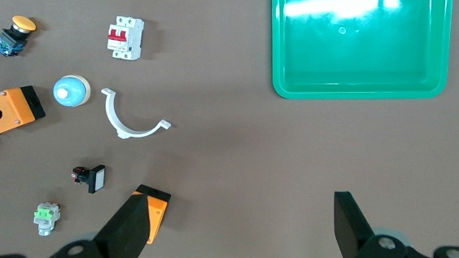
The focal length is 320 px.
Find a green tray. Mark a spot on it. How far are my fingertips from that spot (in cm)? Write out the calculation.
Where the fingertips would meet: pixel (241, 198), depth: about 16.4 cm
Green tray: pixel (362, 21), depth: about 61.0 cm
Ahead = object depth - fingertip depth = 61.0 - 16.4 = 44.6 cm
Right of the fingertips: about 20.5 cm
Down from the fingertips: about -18.0 cm
Total distance = sqrt(ahead^2 + right^2 + down^2) = sqrt(44.6^2 + 20.5^2 + (-18.0)^2) = 52.3 cm
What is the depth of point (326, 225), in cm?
67.5
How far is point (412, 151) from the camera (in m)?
0.645
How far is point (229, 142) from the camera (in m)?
0.654
